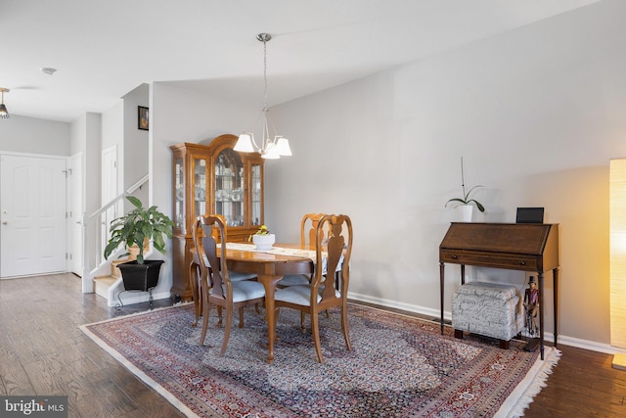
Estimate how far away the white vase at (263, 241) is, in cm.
323.0
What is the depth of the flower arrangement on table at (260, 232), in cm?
327.5
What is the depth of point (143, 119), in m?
5.328
